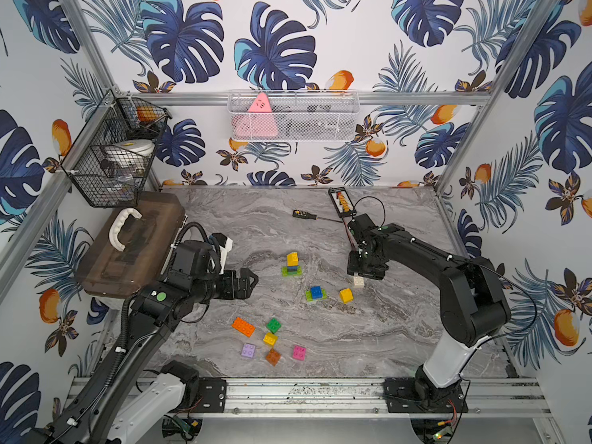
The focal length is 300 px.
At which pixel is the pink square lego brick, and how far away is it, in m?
(299, 353), 0.817 m
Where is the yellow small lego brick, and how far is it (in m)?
(293, 259), 0.917 m
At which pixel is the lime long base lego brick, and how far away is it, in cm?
(290, 270), 98.4 cm
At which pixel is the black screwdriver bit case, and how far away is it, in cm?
(341, 200), 116.8 cm
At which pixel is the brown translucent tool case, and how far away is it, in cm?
(125, 253), 83.3 cm
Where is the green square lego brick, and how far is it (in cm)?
(274, 325), 86.2 cm
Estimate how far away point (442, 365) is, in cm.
60.7
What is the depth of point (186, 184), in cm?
127.4
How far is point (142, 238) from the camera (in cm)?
85.5
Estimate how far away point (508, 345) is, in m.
0.89
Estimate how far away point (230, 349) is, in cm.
83.7
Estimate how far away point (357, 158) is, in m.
1.16
